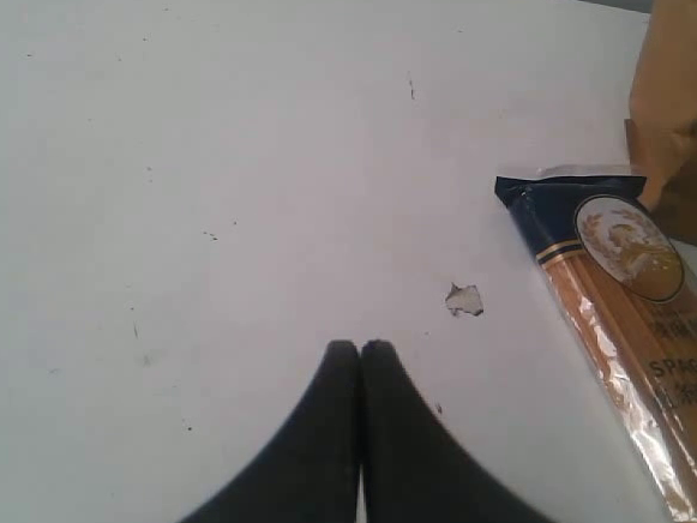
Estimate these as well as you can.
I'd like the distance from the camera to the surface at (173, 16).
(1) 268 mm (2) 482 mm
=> 2
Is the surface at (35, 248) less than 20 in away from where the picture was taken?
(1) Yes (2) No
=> 1
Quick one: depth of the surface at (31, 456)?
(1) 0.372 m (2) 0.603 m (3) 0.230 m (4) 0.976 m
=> 3
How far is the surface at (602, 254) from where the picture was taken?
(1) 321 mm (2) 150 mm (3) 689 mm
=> 1
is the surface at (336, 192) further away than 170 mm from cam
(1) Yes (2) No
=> 1
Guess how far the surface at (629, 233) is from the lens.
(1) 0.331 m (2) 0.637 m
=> 1
